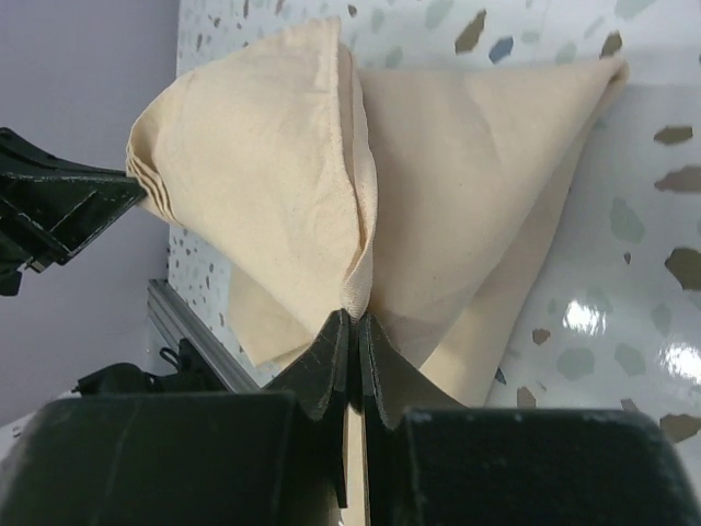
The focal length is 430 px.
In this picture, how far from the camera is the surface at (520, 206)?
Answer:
The range from the camera to the surface at (520, 206) is 0.180 meters.
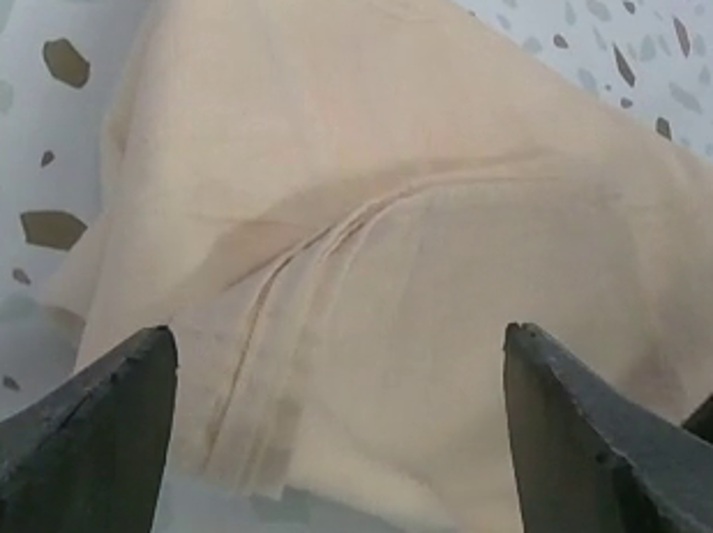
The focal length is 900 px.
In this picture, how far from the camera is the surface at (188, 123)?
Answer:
The range from the camera to the surface at (188, 123) is 0.251 meters.
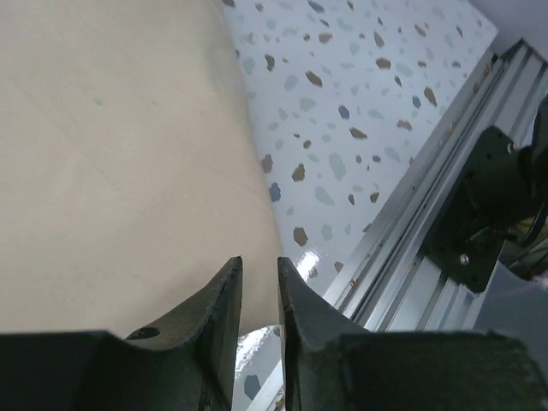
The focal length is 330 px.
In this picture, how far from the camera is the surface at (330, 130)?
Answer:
The range from the camera to the surface at (330, 130) is 0.321 meters.
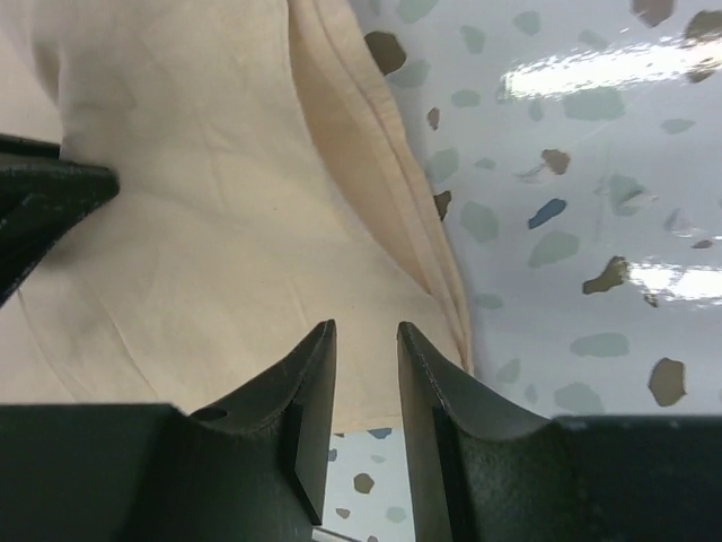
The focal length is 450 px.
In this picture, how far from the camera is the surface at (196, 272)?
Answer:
The range from the camera to the surface at (196, 272) is 0.179 meters.
